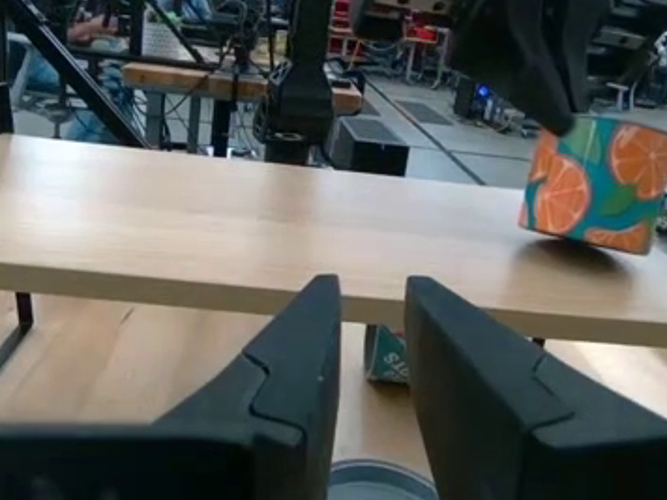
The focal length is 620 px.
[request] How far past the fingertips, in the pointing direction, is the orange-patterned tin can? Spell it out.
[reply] Eighteen centimetres.
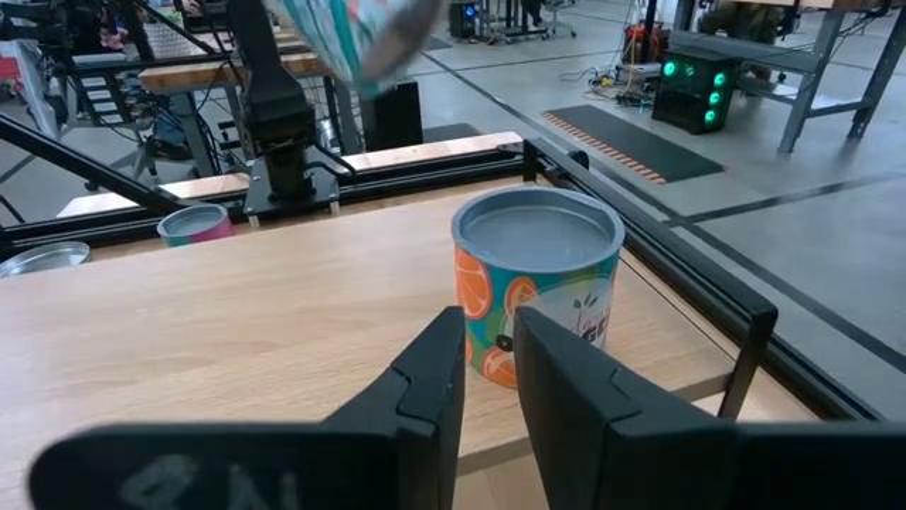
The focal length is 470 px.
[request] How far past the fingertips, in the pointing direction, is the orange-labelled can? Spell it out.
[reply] Four centimetres.
